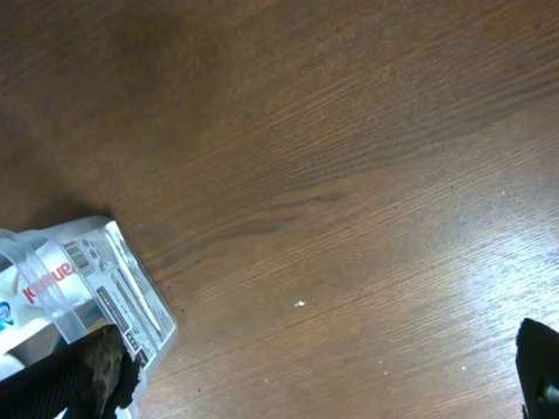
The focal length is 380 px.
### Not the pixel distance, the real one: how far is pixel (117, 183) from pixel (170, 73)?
Somewhere around 8.8 centimetres.

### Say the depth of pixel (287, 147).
26.2 centimetres, roughly.

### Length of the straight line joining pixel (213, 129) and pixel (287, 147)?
It comes to 5.2 centimetres.

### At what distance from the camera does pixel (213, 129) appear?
Somewhere near 26.6 centimetres.

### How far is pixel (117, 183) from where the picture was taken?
Depth: 28.3 centimetres.

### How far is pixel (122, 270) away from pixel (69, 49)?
I get 15.7 centimetres.

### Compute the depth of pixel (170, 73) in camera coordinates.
Approximately 26.2 centimetres.

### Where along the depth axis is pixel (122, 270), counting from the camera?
26.6 centimetres.

